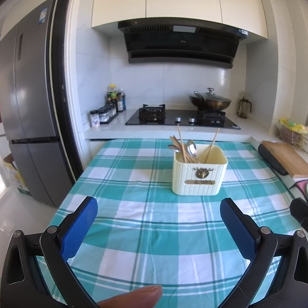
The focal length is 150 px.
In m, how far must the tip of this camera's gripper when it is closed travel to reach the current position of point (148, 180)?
0.398

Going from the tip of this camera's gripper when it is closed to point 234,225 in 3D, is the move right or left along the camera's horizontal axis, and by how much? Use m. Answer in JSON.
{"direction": "right", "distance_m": 0.051}

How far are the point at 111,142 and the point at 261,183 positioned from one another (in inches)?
30.50

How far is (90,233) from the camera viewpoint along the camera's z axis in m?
0.325

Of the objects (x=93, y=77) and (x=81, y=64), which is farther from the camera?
(x=93, y=77)

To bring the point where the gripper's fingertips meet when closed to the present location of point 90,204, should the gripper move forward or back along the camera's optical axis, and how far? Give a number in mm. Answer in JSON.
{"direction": "back", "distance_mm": 31}

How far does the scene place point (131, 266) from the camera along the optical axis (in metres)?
0.254

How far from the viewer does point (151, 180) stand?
520 millimetres

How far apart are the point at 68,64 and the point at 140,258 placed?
880mm

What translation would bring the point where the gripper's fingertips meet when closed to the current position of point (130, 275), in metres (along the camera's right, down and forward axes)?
(-0.056, 0.223, 0.103)

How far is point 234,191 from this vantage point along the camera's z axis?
0.447 m

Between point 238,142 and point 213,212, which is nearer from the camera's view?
point 213,212

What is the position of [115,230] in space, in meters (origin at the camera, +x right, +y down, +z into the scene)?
(-0.103, 0.201, 0.339)

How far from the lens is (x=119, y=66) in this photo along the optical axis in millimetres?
1118

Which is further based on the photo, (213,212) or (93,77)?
(93,77)

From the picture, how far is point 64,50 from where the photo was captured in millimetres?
523

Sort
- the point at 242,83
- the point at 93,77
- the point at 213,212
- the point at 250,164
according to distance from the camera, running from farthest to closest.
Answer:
the point at 242,83, the point at 93,77, the point at 250,164, the point at 213,212

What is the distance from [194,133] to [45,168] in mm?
1124

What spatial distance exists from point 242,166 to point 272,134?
52.1 cm

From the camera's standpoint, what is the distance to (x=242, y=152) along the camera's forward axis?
67.8cm

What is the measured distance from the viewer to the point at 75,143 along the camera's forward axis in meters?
0.795

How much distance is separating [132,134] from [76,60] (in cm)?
56.5

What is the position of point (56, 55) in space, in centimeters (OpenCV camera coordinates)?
(-53.5, -53.9, 52.6)

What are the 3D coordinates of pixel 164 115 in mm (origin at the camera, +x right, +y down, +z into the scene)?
(77, -276, 1031)

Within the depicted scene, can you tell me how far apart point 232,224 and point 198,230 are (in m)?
0.300

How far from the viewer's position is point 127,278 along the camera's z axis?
0.226 metres

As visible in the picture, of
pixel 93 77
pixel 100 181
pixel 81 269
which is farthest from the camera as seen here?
pixel 93 77
